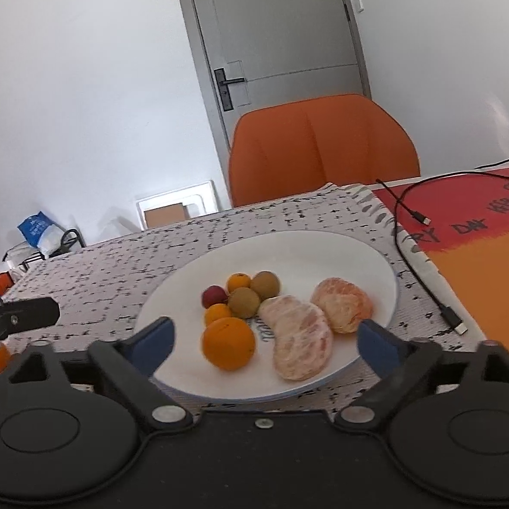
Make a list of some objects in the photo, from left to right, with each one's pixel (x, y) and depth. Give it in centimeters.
- blue white plastic bag: [39, 230], 165.5 cm
- orange fruit: [215, 312], 25.8 cm
- orange fruit: [229, 344], 21.1 cm
- orange fruit: [236, 280], 29.2 cm
- brown round fruit: [244, 303], 26.2 cm
- brown round fruit: [266, 284], 28.0 cm
- orange chair: [293, 148], 77.8 cm
- white plate: [301, 260], 30.9 cm
- peeled tangerine segment: [304, 336], 21.2 cm
- peeled tangerine segment: [345, 304], 22.2 cm

